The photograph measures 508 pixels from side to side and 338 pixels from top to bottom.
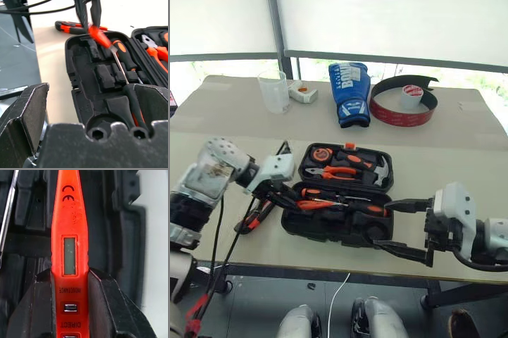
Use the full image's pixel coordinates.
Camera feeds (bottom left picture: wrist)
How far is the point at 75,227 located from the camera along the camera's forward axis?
9.3 cm

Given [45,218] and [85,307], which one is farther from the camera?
[45,218]

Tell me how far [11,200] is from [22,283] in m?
0.06

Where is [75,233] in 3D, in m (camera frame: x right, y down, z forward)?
(-0.004, -0.009, 0.092)

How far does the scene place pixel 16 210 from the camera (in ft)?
0.46

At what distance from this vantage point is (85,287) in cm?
9.2

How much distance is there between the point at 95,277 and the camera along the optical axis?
8.7 centimetres

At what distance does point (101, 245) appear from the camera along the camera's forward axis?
158 mm

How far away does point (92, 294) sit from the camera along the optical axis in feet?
0.28

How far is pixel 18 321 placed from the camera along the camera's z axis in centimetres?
6.0

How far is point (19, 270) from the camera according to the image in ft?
0.43

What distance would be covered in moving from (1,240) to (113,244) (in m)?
0.08

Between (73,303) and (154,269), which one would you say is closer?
(73,303)

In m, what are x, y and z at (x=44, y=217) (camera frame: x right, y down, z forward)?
(-0.029, -0.026, 0.147)

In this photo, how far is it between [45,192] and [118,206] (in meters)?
0.06

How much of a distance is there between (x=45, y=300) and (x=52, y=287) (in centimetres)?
1.1

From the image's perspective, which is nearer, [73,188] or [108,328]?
[108,328]
